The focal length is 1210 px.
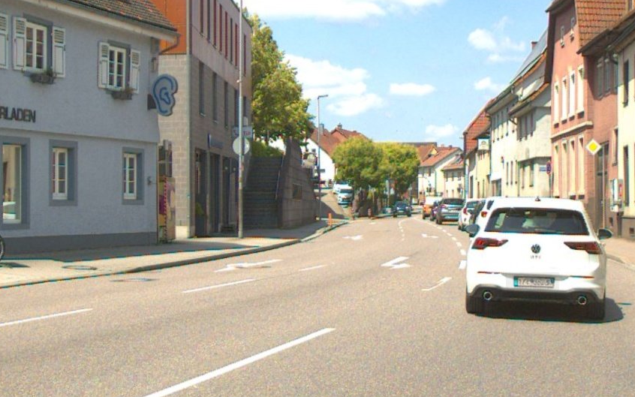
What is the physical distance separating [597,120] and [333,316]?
33537 millimetres

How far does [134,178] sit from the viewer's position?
33444 mm

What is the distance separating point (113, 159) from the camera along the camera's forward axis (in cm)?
3192

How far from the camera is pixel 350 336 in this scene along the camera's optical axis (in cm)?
1294

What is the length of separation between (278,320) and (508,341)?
121 inches

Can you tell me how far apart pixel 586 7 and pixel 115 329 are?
39.4m

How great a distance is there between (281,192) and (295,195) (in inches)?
476

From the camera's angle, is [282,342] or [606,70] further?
[606,70]

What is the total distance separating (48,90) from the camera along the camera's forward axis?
28834 millimetres

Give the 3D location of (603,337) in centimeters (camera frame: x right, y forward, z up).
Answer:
(315, 1341, -146)

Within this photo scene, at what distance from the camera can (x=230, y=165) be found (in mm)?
48887

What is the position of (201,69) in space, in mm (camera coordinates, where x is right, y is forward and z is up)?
(-4250, 44139, 4504)

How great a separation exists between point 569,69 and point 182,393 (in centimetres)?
4473

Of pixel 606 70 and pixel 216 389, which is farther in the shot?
pixel 606 70

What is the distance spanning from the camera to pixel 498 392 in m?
9.49

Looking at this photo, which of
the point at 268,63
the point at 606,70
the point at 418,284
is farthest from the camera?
the point at 268,63

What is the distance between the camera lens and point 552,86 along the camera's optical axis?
2216 inches

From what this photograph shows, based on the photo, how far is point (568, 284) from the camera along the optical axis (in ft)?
47.5

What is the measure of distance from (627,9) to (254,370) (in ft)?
117

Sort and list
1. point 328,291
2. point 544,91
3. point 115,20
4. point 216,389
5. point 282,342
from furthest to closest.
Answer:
point 544,91
point 115,20
point 328,291
point 282,342
point 216,389

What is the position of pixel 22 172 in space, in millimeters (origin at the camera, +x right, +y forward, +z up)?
(-6930, 28382, 572)

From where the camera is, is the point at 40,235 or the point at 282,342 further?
the point at 40,235

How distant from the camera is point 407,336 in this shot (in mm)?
13004
